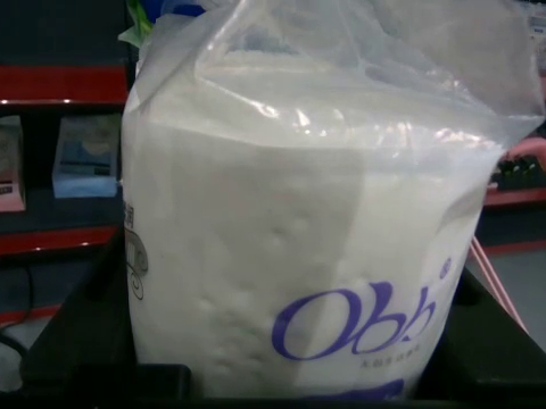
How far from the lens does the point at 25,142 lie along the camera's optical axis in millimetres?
723

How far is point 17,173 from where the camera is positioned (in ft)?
2.18

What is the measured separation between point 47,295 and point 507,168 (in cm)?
129.6

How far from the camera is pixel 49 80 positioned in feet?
1.21

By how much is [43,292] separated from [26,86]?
78.1 centimetres

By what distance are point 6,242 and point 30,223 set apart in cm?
5.6

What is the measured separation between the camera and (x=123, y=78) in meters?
0.40

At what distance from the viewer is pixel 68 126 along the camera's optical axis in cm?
73.5

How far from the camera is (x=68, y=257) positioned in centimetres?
99.2

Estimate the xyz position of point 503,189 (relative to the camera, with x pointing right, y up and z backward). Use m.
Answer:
(0.612, 0.041, -1.072)

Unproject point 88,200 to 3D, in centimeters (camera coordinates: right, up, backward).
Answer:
(-37.1, 0.7, -71.6)

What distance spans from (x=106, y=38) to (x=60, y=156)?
0.39 metres

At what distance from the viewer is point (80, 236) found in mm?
707

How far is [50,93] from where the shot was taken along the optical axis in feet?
1.23

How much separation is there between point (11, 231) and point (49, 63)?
0.43 metres

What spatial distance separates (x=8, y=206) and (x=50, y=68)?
0.42m

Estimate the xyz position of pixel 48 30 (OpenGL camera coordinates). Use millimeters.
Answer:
(-243, 189, -382)

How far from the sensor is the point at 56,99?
380mm

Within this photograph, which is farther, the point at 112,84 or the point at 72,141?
the point at 72,141
